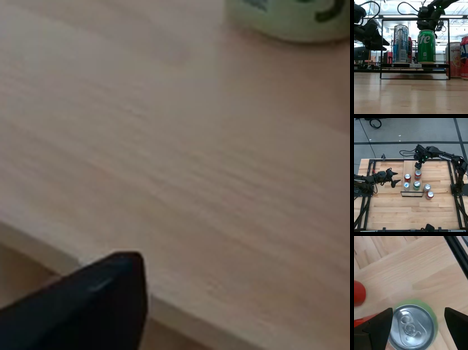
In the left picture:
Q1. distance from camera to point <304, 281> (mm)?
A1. roughly 210 mm

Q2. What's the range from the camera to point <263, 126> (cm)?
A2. roughly 26.3 cm

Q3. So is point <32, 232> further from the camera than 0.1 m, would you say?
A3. yep

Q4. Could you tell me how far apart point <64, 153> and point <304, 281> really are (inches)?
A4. roughly 3.7 in

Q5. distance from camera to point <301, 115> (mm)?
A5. roughly 267 mm

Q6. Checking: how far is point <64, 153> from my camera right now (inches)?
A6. roughly 10.0 in

